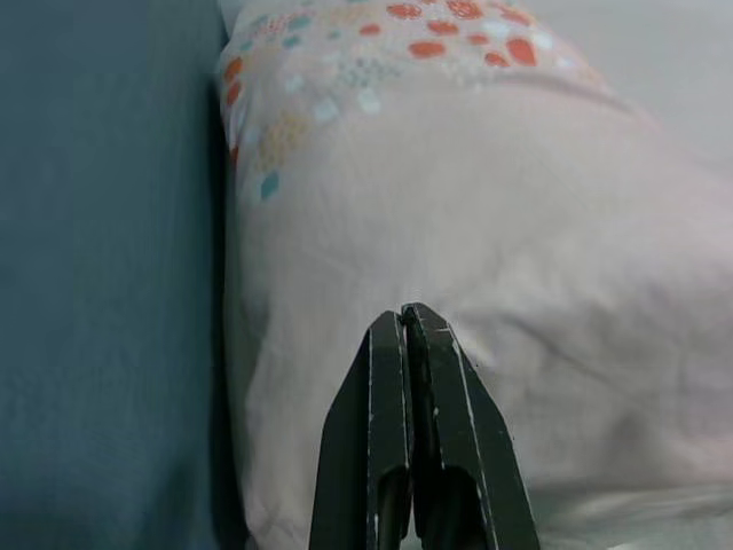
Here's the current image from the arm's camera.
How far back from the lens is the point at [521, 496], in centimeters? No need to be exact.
Somewhere near 6 cm.
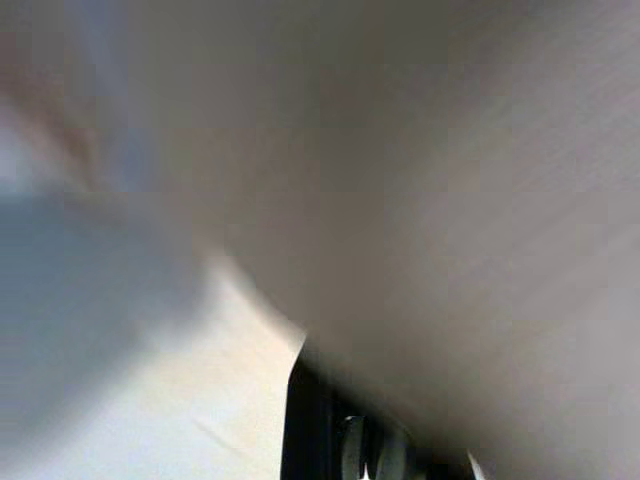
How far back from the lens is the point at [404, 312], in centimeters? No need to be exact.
Somewhere near 12 cm.
